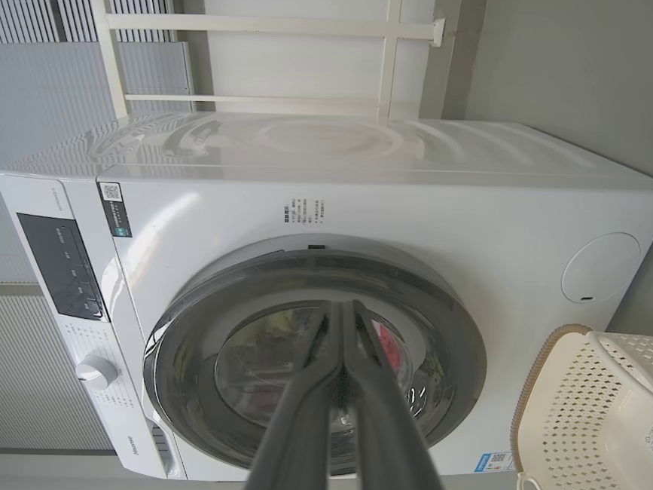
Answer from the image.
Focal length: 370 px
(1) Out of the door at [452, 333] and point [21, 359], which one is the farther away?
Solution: Point [21, 359]
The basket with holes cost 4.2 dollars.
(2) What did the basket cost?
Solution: The basket cost 4.2 dollars.
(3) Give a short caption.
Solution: A white front-loading washing machine, seen sideways, stands near a cream basket with a gripper in front.
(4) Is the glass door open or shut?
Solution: The glass door is shut.
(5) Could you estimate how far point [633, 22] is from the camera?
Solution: Roughly 450 mm
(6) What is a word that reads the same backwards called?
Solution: It is called a palindrome.
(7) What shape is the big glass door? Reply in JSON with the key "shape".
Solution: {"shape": "round"}
